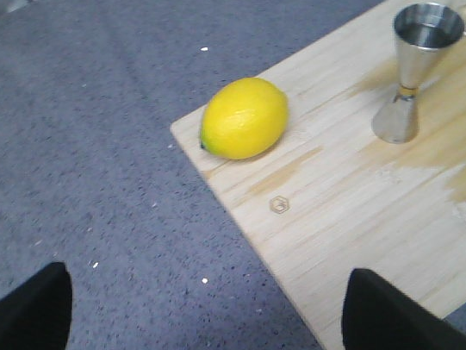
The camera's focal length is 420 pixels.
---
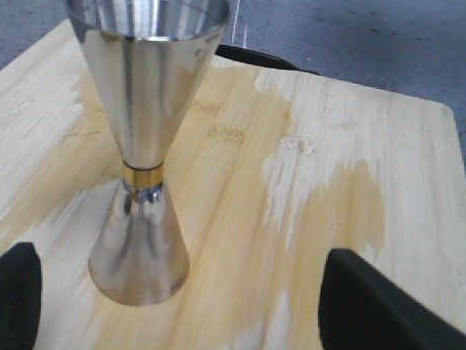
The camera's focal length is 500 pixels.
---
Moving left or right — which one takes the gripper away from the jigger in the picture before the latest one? Left.
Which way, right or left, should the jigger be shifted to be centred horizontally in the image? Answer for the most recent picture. Right.
